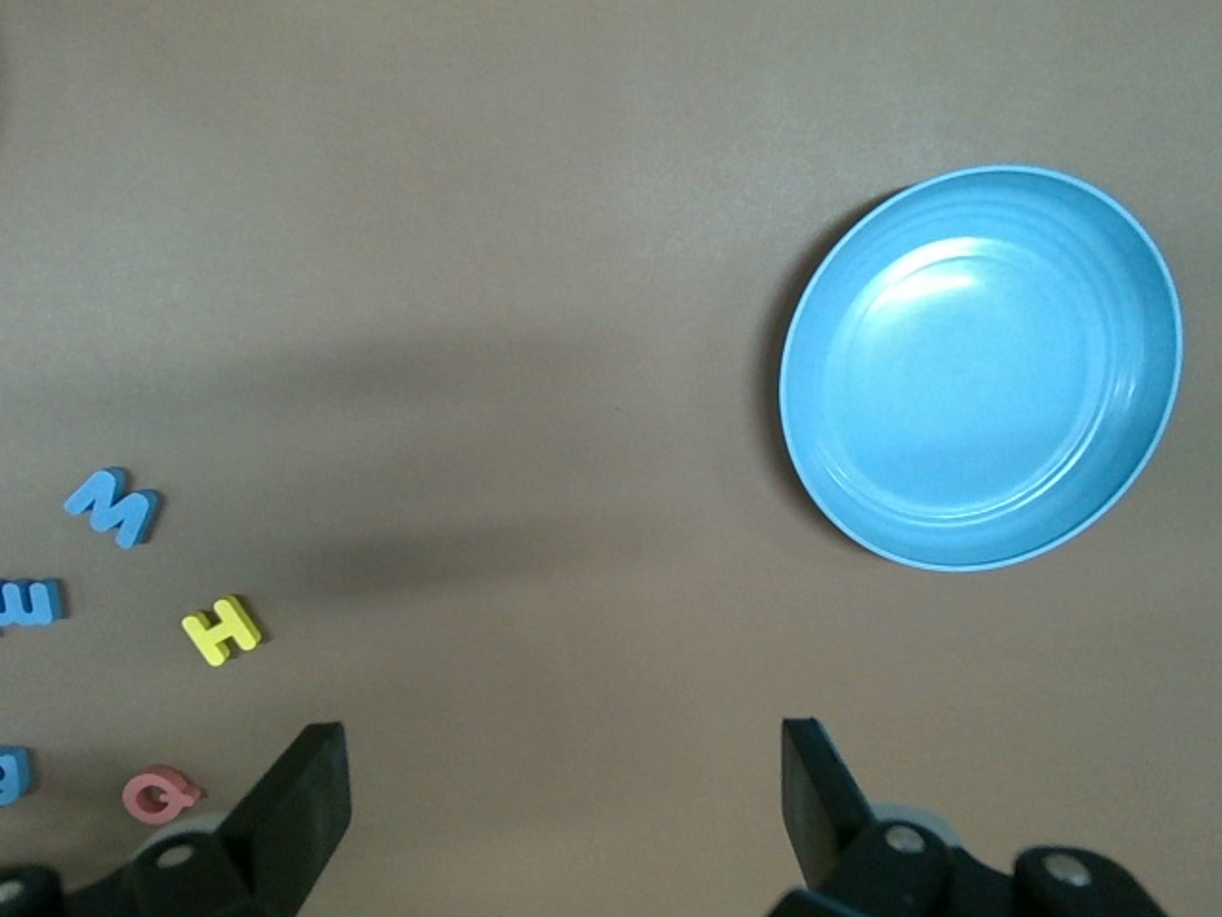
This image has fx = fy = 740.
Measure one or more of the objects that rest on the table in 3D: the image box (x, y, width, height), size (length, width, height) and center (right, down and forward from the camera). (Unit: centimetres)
blue plate: [779, 166, 403, 405], [19.3, 19.0, 2.4], [18.1, -4.0, 37.0] cm

